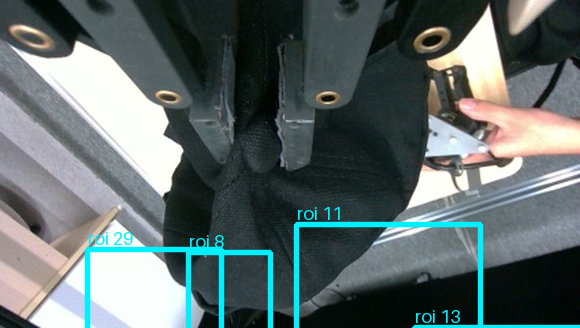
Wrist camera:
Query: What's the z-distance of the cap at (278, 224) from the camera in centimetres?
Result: 10.7cm
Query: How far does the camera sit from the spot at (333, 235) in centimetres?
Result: 12.3cm
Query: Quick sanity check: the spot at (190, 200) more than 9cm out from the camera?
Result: yes
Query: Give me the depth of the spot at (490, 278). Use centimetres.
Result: 130.7cm
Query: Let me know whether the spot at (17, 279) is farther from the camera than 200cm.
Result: no
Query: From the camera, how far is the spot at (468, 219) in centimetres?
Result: 131.0cm
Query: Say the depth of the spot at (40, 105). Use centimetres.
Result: 121.2cm
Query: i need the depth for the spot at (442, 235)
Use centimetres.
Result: 138.0cm
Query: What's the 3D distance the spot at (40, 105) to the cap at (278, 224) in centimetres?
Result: 152.9cm
